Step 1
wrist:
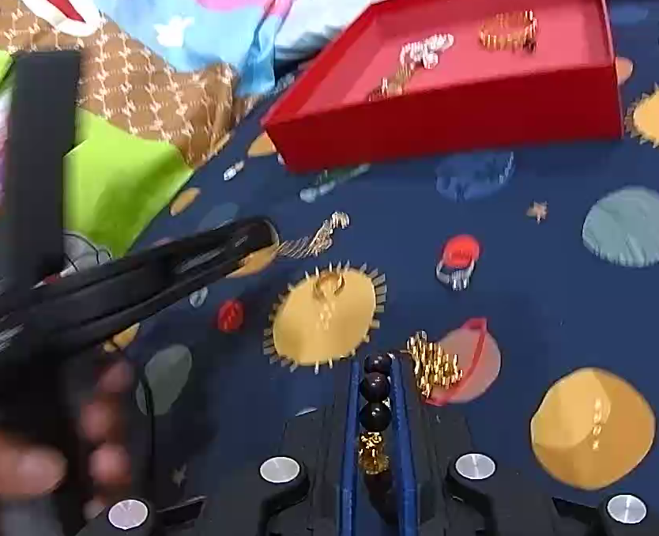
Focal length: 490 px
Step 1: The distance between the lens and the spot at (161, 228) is 16.5 inches.
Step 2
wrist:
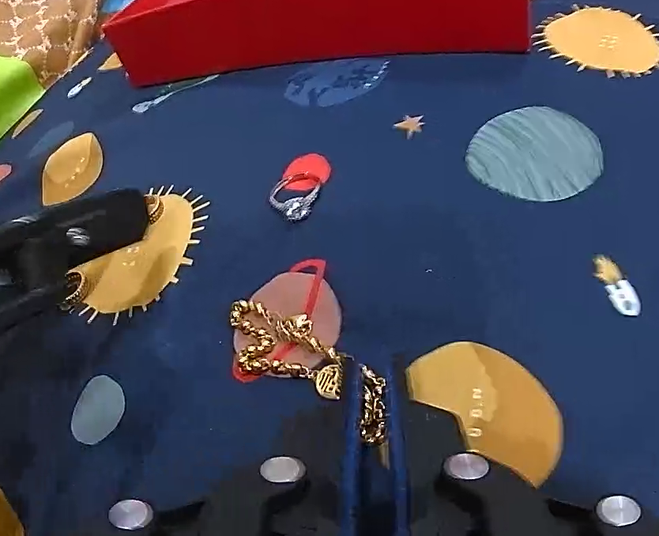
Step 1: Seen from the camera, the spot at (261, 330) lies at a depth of 10.6 inches.
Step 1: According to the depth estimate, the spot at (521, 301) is 8.0 inches from the camera.
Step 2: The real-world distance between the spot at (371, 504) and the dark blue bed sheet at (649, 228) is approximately 4.6 inches.
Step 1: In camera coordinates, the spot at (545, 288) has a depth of 8.0 inches.
